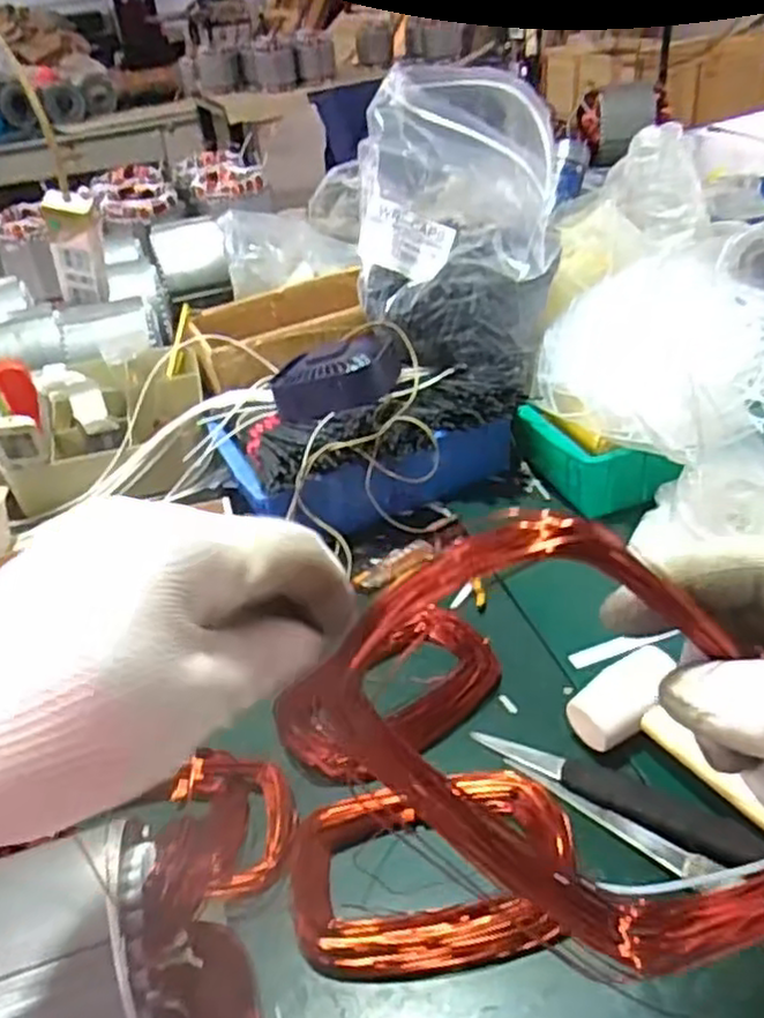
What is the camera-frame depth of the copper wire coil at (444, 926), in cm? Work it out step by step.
Edge pixels: (290, 867), (573, 867)
Actual size parallel to the image plane ≈ 17.8 cm
Apparent size = 573 - 290 = 283 px
Focal length ≈ 770 px
Distance = focal length * actual size / apparent size = 770 * 17.8 / 283 = 48.4 cm
